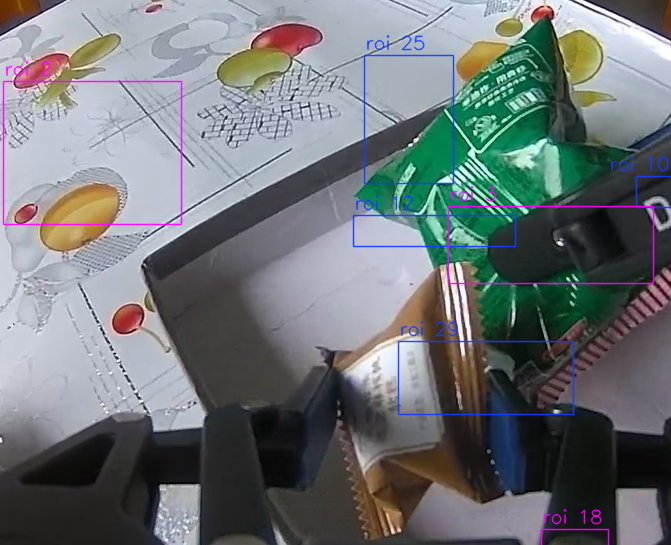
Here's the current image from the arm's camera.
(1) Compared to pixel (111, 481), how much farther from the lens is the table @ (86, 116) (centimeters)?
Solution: 30.9
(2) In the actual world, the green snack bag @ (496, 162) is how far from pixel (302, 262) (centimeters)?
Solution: 12.1
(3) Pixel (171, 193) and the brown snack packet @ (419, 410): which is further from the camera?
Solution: pixel (171, 193)
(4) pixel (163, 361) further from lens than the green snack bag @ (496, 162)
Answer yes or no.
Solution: Yes.
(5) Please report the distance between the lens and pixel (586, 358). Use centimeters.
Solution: 16.4
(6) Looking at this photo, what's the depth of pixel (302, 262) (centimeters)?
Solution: 26.5
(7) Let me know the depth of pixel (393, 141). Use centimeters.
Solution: 27.2
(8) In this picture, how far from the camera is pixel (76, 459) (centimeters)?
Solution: 8.0
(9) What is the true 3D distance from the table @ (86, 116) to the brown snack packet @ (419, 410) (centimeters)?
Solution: 35.6
